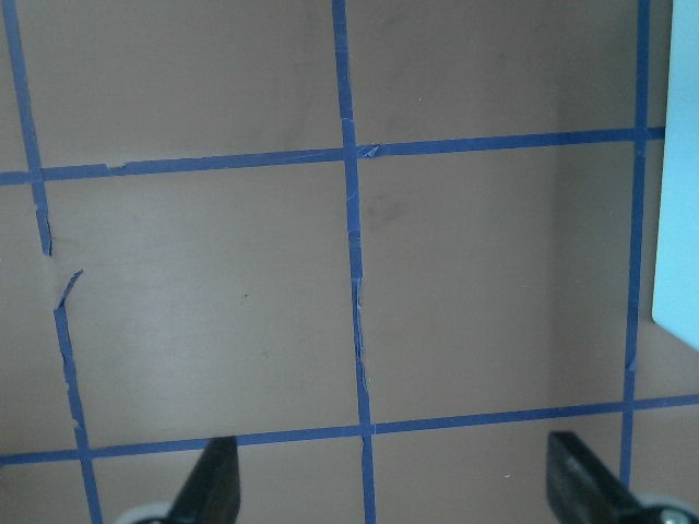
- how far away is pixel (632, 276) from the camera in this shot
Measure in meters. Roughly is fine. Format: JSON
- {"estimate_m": 0.44}
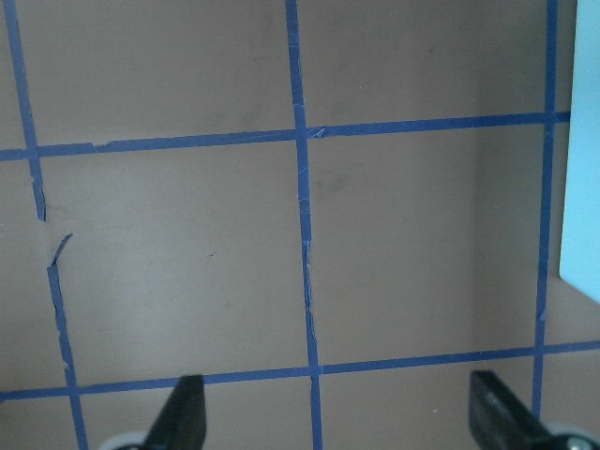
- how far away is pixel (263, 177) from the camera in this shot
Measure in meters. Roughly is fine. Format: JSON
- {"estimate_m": 0.41}
